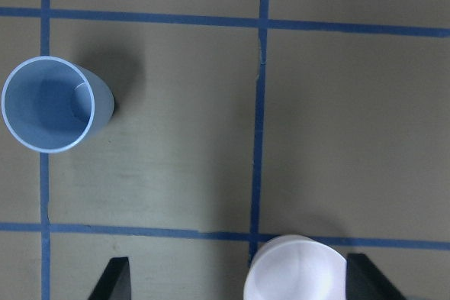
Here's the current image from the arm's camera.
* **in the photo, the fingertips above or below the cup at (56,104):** below
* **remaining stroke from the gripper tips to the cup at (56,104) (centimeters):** 22.2
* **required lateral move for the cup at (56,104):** left
